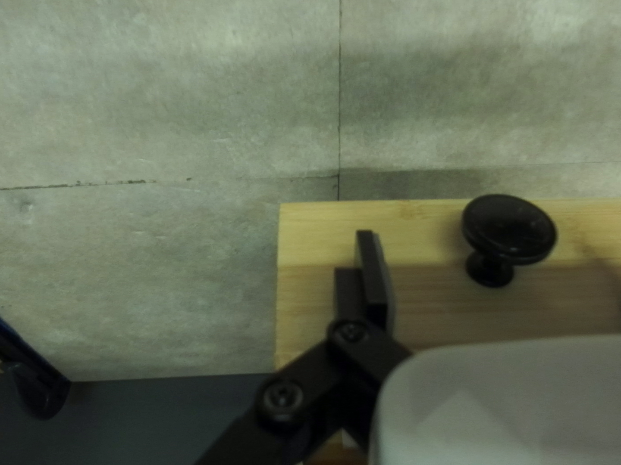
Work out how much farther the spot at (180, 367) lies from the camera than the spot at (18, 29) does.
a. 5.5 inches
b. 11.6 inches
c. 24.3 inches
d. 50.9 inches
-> b
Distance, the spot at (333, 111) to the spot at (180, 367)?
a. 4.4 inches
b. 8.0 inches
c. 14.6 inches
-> c
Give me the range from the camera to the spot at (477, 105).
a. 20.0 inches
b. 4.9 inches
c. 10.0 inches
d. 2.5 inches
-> c
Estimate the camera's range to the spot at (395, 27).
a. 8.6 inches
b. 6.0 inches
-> a
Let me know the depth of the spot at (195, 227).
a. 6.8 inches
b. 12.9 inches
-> b
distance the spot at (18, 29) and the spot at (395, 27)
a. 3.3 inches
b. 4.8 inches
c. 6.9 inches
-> c
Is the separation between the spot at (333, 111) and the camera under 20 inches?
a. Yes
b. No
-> a
